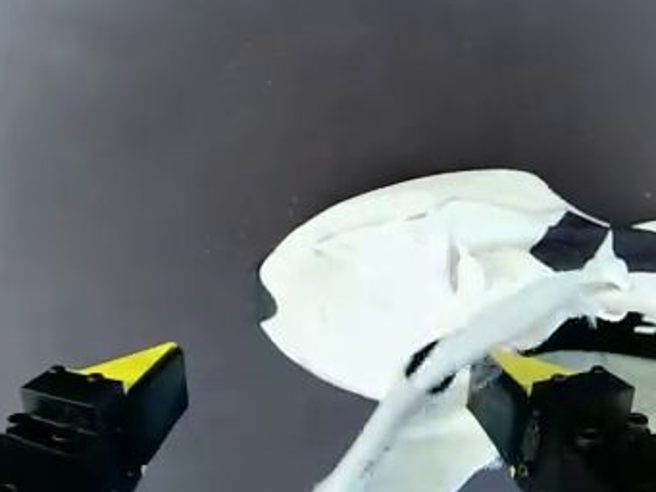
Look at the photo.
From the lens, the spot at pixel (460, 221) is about 14.6 centimetres away.
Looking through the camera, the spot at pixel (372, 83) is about 19.7 centimetres away.
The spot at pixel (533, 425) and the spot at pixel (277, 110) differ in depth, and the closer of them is the spot at pixel (533, 425).
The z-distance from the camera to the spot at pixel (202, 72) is 21.0 centimetres.
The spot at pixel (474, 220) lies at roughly 14.7 centimetres from the camera.
